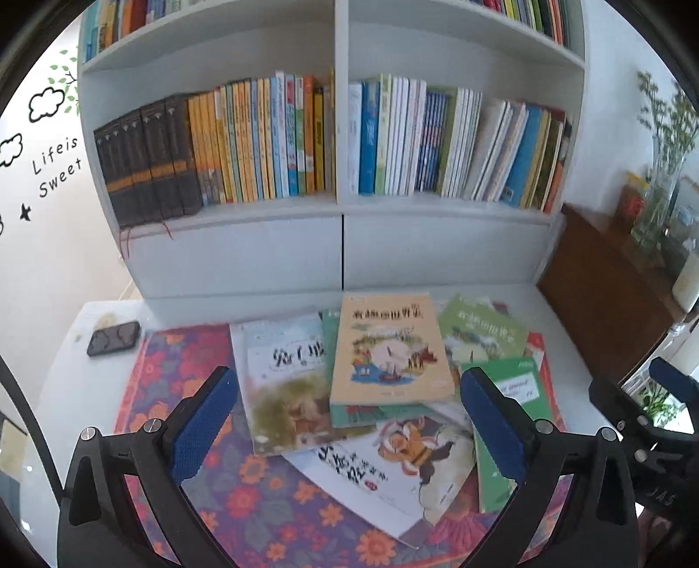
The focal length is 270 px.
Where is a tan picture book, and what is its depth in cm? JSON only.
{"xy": [389, 355], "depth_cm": 39.9}
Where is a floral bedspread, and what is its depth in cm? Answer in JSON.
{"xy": [270, 517], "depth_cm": 23.0}
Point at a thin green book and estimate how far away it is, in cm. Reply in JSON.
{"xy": [518, 379], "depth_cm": 34.6}
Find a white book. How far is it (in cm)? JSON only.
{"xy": [355, 87], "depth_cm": 30.7}
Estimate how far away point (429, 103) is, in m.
0.339
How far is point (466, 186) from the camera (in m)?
0.426
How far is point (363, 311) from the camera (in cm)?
47.4
